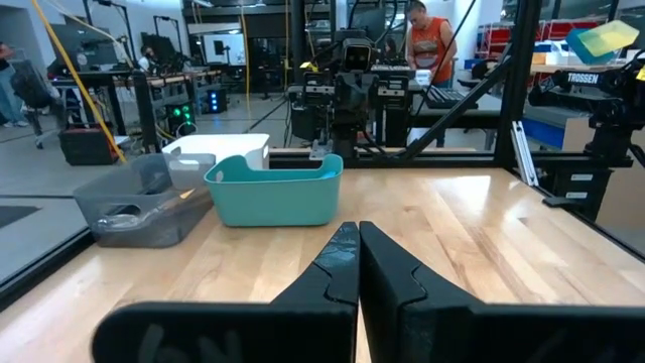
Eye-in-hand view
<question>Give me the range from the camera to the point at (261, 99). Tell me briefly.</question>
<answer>From the lens, the point at (261, 99) is about 4.206 m away.</answer>
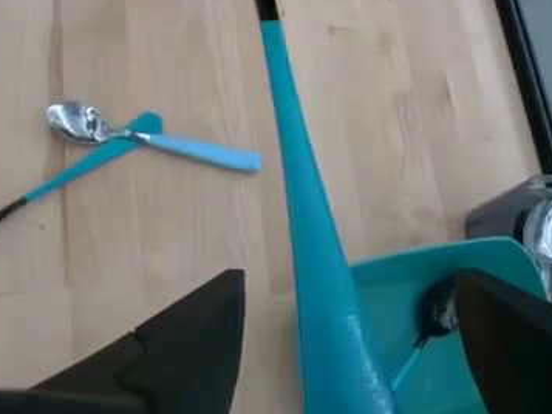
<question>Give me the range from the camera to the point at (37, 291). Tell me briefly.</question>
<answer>From the lens, the point at (37, 291) is about 0.323 m away.</answer>
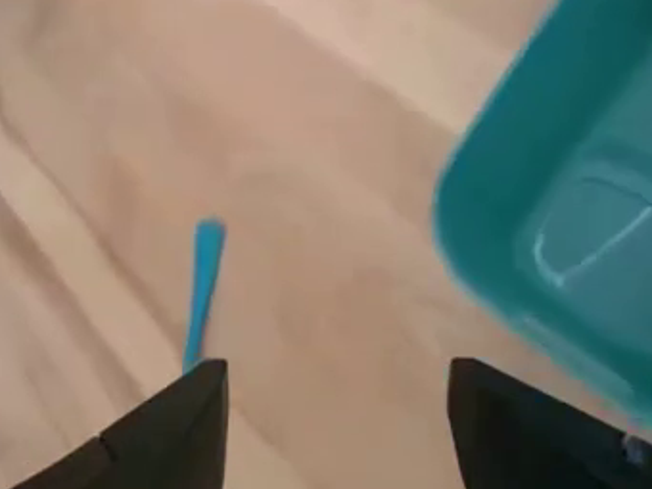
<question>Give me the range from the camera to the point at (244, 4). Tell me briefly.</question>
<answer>From the lens, the point at (244, 4) is about 0.403 m away.</answer>
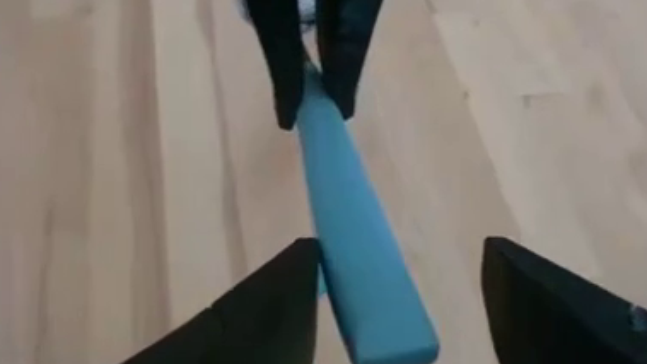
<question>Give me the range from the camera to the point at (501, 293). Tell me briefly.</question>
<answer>From the lens, the point at (501, 293) is about 0.095 m away.</answer>
